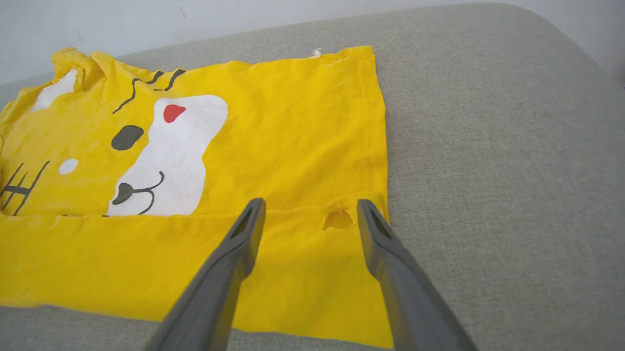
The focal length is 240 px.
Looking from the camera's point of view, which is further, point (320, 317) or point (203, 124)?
point (203, 124)

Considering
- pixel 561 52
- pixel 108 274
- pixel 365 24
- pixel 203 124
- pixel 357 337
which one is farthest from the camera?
pixel 365 24

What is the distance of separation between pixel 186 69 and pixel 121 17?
0.996 ft

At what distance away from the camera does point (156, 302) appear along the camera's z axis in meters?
0.145

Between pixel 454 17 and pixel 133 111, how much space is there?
15.72 inches

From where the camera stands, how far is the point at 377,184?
0.167m

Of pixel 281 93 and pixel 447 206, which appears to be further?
pixel 281 93

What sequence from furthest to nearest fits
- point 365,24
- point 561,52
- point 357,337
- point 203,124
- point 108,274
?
point 365,24 → point 561,52 → point 203,124 → point 108,274 → point 357,337

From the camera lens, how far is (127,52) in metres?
0.495

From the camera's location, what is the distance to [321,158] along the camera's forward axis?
183mm

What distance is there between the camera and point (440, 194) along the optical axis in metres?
0.167

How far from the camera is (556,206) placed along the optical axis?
0.510 feet

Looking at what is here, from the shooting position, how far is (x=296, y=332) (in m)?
0.131

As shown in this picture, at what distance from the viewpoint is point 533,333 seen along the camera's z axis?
0.125 metres

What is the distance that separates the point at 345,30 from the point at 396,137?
7.77 inches

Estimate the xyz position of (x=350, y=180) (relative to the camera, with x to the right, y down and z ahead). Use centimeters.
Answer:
(2.8, 0.4, 17.3)

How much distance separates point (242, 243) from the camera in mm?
80

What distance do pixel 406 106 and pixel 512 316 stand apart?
0.165 m

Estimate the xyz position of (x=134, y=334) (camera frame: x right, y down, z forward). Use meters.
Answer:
(-0.110, 0.100, 0.145)

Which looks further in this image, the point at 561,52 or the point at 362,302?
the point at 561,52

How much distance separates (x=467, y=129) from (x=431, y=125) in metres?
0.027

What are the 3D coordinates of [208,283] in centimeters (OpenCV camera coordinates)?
(-2.8, 3.0, 6.6)

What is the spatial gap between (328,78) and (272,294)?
0.192m
